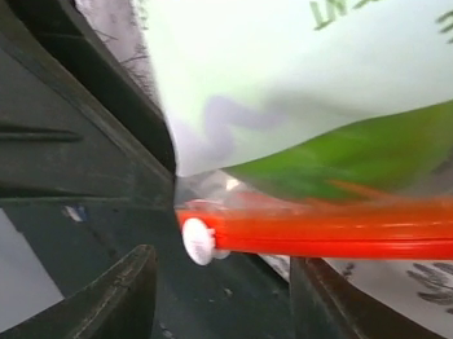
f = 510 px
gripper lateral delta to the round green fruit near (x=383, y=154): Right 3 centimetres.
